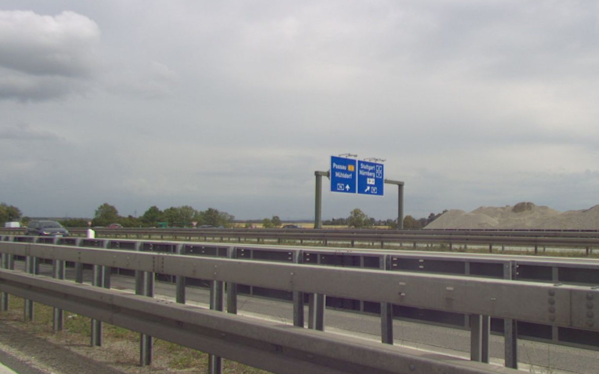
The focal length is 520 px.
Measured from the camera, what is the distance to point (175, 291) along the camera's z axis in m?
11.5

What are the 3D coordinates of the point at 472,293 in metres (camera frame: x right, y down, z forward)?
(3.38, 2.02, 9.75)

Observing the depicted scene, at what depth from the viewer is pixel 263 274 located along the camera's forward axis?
48.1 ft

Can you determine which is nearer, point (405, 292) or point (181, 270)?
point (405, 292)

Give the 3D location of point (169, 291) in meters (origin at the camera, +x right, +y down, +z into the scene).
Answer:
(-2.74, 2.19, 11.43)

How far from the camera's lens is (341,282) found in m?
12.3

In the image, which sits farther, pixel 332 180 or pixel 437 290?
pixel 332 180

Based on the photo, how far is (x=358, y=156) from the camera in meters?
60.8

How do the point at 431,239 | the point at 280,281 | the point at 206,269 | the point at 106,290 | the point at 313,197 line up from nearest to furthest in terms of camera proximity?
the point at 106,290, the point at 280,281, the point at 206,269, the point at 431,239, the point at 313,197

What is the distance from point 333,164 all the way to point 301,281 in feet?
151

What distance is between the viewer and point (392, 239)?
24878 mm

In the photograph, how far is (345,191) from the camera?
195 feet

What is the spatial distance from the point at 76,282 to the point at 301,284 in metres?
5.30

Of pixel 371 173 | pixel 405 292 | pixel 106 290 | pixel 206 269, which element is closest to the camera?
pixel 405 292

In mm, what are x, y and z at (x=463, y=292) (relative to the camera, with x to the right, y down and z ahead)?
(3261, 2044, 9914)

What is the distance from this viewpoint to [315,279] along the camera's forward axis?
42.8 ft

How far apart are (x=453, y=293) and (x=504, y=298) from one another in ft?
3.57

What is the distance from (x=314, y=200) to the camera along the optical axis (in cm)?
5662

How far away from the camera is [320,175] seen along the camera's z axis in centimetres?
5693

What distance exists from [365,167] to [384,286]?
51.2 m

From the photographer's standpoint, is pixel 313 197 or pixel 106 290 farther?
pixel 313 197

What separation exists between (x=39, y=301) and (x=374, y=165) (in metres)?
54.4

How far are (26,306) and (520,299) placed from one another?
9187 mm
